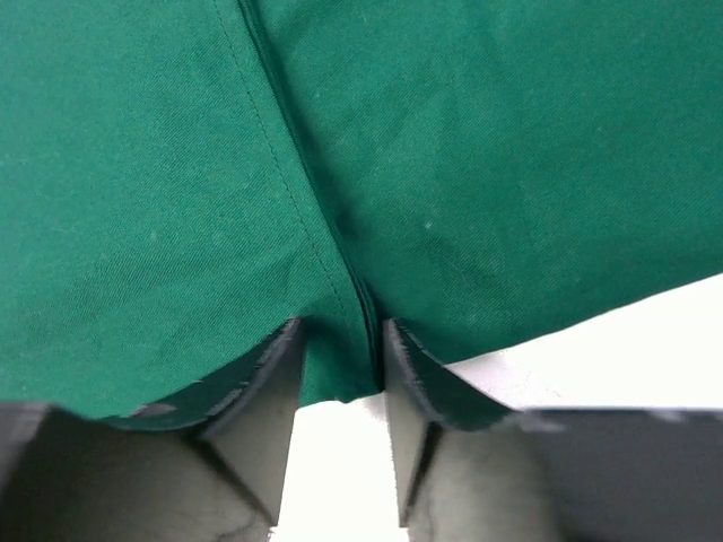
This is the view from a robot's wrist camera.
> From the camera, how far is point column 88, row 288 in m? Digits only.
0.172
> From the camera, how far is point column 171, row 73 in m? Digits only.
0.155
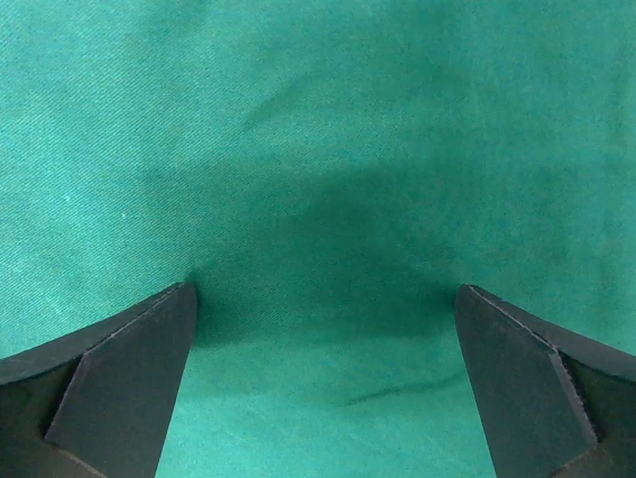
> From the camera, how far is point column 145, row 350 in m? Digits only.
0.111
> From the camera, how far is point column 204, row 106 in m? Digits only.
0.129
